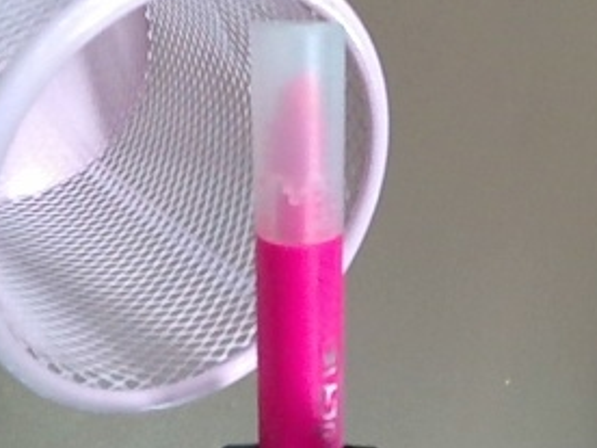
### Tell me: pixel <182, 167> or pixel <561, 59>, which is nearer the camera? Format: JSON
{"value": "pixel <182, 167>"}

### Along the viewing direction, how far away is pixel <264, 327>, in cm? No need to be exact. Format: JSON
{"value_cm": 14}

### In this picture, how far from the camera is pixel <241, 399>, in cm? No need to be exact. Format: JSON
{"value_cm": 34}

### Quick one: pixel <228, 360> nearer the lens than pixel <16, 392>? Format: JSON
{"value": true}

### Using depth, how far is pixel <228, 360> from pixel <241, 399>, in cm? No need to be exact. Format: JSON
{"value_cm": 16}

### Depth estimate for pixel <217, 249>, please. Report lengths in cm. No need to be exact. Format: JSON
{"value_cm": 21}

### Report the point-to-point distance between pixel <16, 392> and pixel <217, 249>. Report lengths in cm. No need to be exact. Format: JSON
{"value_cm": 10}

